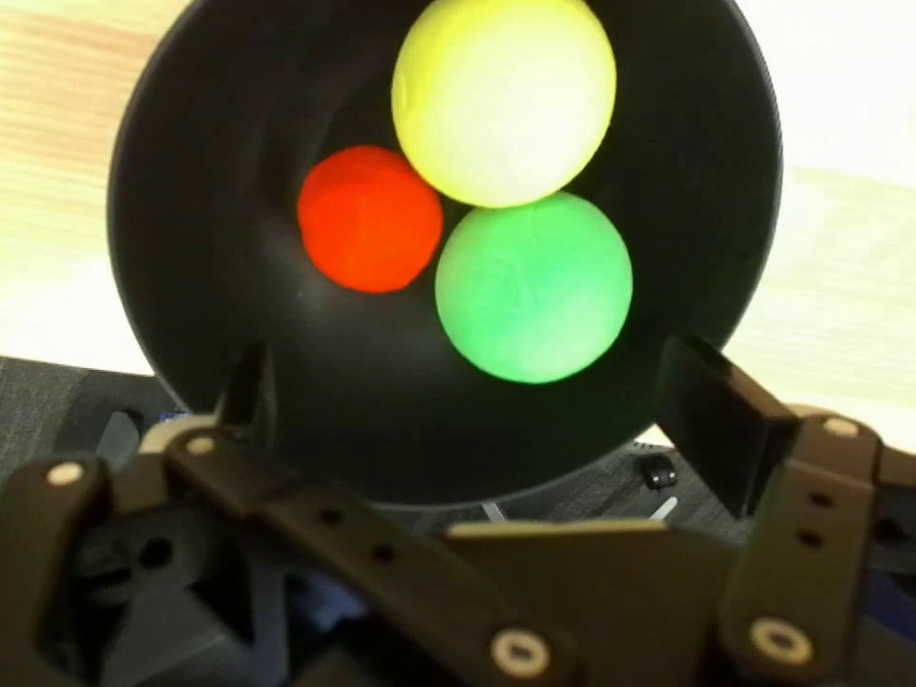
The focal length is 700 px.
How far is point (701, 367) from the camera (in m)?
0.15
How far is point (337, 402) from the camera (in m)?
0.24
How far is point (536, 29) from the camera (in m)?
0.16
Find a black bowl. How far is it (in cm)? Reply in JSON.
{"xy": [261, 96], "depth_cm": 20.1}
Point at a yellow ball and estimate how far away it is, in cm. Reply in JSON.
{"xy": [503, 84], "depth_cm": 16.8}
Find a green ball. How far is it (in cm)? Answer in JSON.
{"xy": [532, 287], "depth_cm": 19.2}
